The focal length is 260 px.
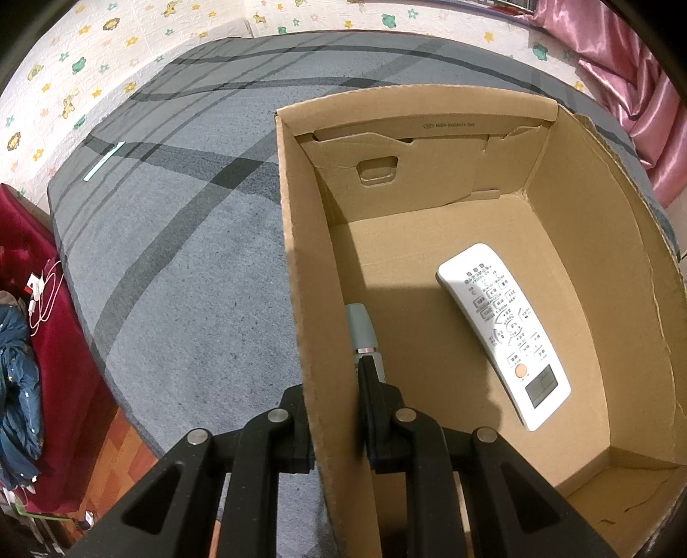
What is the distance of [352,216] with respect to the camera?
21.4cm

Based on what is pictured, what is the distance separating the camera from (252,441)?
0.06 metres

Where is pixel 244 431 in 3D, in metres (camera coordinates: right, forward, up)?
(-0.028, 0.068, -0.040)

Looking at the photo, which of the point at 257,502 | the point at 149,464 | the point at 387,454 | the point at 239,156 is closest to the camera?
the point at 257,502

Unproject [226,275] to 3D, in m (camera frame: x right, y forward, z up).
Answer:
(-0.099, 0.218, 0.018)

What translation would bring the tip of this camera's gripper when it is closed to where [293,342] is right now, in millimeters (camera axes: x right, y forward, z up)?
(-32, 55, 1)

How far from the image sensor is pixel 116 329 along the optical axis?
210 millimetres

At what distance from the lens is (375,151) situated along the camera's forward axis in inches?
6.23

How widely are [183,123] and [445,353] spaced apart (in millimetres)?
636

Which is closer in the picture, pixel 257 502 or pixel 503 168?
pixel 257 502

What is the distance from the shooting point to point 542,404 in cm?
12.8

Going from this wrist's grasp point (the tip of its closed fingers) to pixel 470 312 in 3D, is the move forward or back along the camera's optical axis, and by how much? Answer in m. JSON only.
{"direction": "forward", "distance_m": 0.024}

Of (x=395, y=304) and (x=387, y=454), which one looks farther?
(x=395, y=304)

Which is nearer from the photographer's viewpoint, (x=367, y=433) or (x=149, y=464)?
(x=367, y=433)

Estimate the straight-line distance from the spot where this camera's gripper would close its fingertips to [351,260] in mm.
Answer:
99

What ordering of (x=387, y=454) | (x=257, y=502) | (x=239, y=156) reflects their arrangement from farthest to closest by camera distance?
(x=239, y=156) > (x=387, y=454) > (x=257, y=502)

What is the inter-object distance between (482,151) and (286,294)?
0.19m

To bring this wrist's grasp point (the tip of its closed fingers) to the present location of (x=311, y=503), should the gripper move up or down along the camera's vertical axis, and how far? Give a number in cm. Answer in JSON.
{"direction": "down", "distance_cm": 10.3}

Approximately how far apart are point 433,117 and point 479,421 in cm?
20.3

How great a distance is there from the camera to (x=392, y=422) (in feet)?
0.25

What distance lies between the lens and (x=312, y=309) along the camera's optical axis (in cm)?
8.5

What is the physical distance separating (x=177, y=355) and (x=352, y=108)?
0.736ft

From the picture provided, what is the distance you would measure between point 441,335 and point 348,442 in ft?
0.40

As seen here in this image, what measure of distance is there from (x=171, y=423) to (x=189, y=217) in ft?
0.72

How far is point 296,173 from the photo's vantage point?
11.6 cm

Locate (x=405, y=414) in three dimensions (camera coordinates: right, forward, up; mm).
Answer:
(21, 77, -38)

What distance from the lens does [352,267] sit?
204 millimetres
